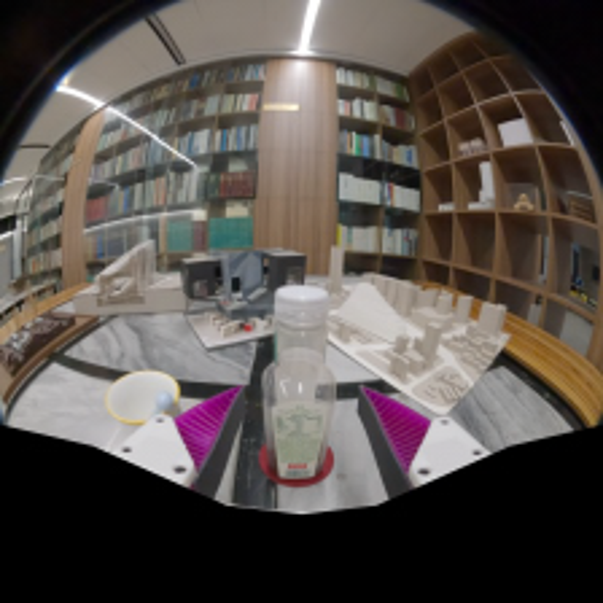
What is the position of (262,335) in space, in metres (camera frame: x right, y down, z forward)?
(-0.098, 0.085, 0.575)

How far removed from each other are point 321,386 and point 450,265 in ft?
6.80

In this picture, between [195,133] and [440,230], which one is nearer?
[195,133]

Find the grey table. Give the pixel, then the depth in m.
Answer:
(162, 345), 0.491 m

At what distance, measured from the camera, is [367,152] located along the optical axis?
194.6 centimetres

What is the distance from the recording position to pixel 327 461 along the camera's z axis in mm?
232

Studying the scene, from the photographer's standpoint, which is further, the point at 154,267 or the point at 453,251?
the point at 453,251

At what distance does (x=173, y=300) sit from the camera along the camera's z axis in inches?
28.48

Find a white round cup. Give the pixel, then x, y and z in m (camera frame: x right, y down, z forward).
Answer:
(141, 399), at (-0.182, 0.112, 0.201)

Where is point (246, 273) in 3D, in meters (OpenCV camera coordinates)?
(-0.140, -0.069, 0.581)

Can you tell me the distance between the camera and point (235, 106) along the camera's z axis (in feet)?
5.52

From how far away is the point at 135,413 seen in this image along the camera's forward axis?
184 millimetres

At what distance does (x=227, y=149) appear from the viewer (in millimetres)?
1819

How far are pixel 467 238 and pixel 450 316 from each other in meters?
1.61

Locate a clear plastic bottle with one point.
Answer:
[300,378]

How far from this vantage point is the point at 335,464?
0.23 metres

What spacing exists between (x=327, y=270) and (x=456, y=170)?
1.58 m

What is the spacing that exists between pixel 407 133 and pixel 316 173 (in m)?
1.25

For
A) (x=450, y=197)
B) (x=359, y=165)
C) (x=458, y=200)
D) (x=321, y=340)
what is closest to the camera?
(x=321, y=340)

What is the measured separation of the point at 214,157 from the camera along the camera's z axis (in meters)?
1.91
